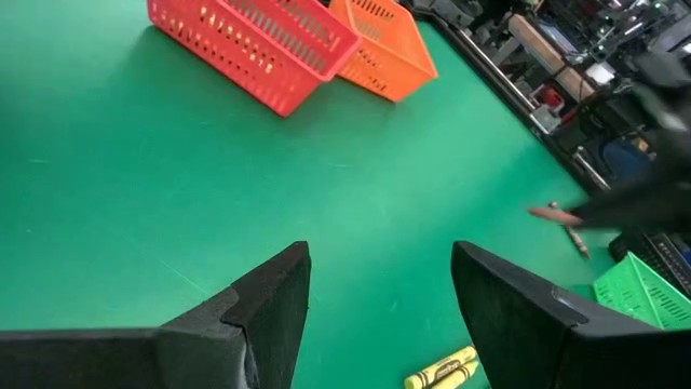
The depth gap between the yellow crayon at pixel (443, 371) and the farther point (625, 279) is 16.1 centimeters.
The depth gap between point (260, 141) and the farther point (350, 155) is 5.0 centimeters.
The depth gap between point (231, 216) and the farther point (198, 31) is 4.3 centimeters.
Point (221, 92) appears at a camera distance of 25.6 centimeters.
From the lens, point (175, 104) is about 22.7 centimeters away.
